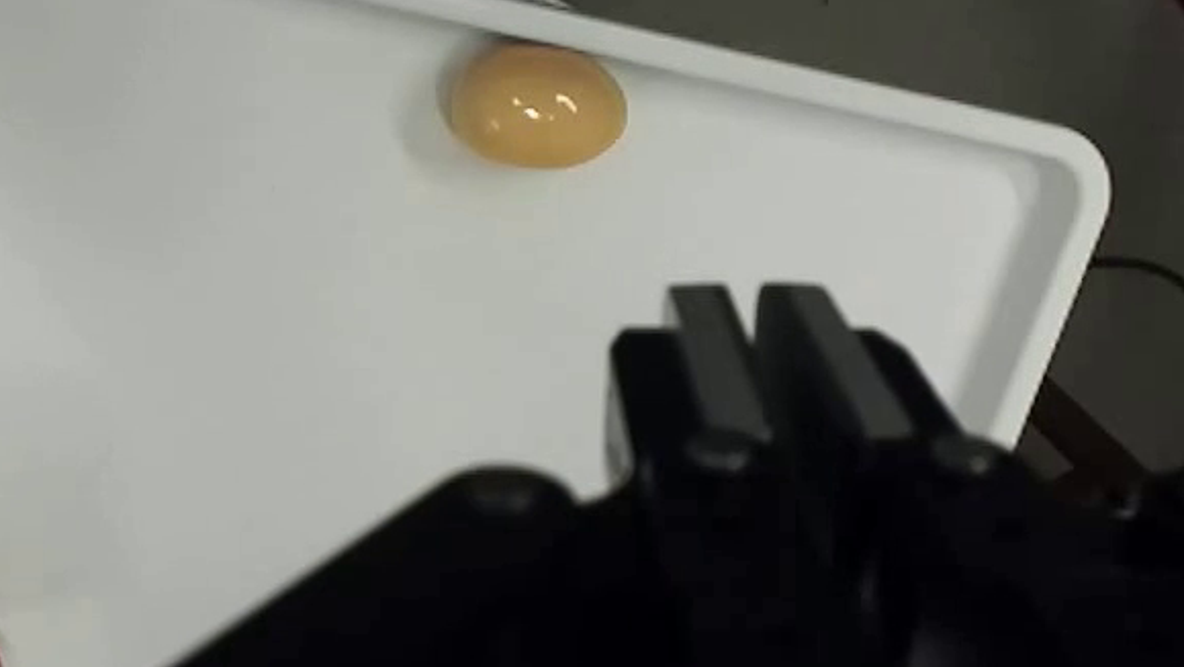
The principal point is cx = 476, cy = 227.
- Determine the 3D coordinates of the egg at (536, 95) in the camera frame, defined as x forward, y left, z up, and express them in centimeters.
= (53.5, -2.5, 4.5)
